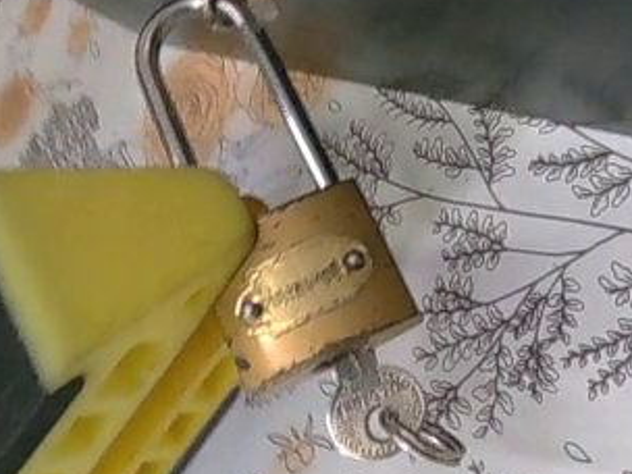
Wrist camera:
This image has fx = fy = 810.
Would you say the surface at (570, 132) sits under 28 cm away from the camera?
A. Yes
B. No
A
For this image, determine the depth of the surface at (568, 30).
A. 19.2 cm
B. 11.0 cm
B
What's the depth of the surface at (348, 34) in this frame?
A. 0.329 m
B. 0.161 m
B
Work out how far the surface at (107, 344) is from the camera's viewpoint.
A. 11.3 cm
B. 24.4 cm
A
